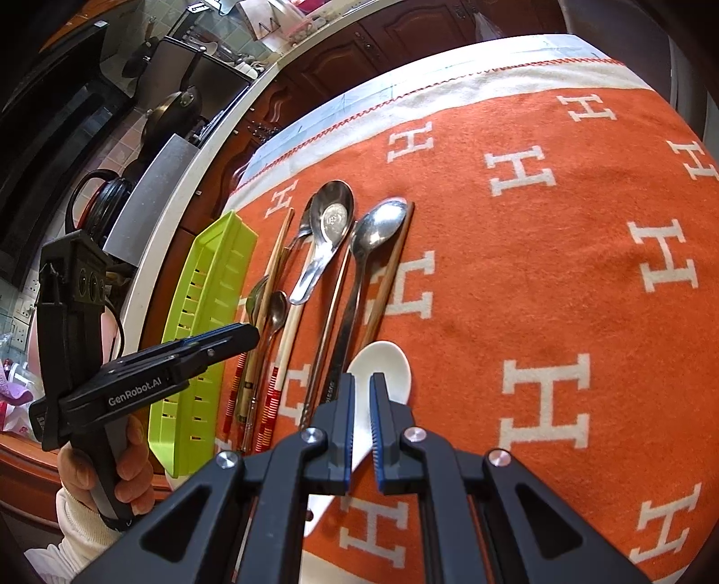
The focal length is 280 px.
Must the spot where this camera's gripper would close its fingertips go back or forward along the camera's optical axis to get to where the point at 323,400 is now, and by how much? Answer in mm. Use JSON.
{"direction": "forward", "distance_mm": 39}

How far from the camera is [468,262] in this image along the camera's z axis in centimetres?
15.0

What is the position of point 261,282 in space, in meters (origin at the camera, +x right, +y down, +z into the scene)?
(-0.091, -0.025, 0.240)

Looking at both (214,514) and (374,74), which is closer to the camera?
(214,514)

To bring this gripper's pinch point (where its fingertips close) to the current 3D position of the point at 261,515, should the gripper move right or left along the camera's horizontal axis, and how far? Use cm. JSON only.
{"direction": "left", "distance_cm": 2.4}

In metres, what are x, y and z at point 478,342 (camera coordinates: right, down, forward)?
(0.061, 0.017, 0.133)

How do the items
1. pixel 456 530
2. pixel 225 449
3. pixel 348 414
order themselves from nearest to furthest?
pixel 456 530, pixel 348 414, pixel 225 449

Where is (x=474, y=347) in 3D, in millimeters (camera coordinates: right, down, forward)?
(59, 19, 133)

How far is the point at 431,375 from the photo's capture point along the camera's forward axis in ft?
0.46

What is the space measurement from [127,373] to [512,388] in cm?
19.1

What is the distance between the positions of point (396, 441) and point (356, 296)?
11.4 centimetres

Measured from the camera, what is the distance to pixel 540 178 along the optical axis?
0.14m

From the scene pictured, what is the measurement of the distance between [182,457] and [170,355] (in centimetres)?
15.4

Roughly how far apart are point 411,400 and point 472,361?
3.9 centimetres

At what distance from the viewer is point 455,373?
13.4cm

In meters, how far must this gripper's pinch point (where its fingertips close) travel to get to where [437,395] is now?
0.04

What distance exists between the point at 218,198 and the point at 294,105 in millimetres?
553

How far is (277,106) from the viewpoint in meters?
0.71

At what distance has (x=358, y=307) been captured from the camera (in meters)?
0.18

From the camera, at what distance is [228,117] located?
0.53 meters

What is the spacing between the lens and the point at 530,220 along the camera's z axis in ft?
0.44

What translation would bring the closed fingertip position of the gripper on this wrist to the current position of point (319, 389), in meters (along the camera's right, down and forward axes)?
(-0.029, 0.018, 0.051)

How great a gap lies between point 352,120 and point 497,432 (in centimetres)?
36.1

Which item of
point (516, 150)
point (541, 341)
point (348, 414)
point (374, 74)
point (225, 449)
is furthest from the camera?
point (374, 74)

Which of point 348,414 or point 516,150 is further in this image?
point 516,150

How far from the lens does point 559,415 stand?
0.314 feet

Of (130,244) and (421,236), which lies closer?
(421,236)
